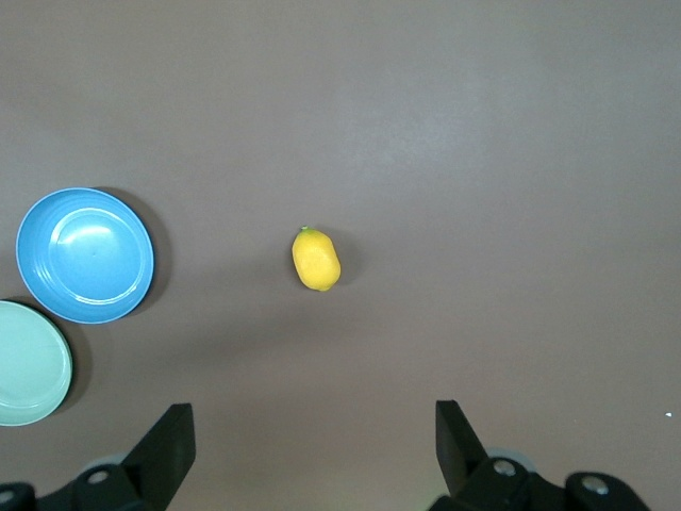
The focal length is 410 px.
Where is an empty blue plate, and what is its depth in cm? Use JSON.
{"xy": [85, 256], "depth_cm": 59.7}
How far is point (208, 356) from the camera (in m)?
0.631
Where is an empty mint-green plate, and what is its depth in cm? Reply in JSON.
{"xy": [29, 361], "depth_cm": 61.6}
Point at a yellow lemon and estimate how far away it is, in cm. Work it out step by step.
Location: (317, 260)
Endpoints: (303, 227), (326, 289)
Size in the image = √((326 - 303)² + (289 - 227)²) = 66 px
Actual size ≈ 9.2 cm
Distance = focal length · actual size / size in the image = 410 · 9.2 / 66 = 57.2 cm
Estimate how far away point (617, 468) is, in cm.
64.7
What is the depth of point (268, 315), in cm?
61.9
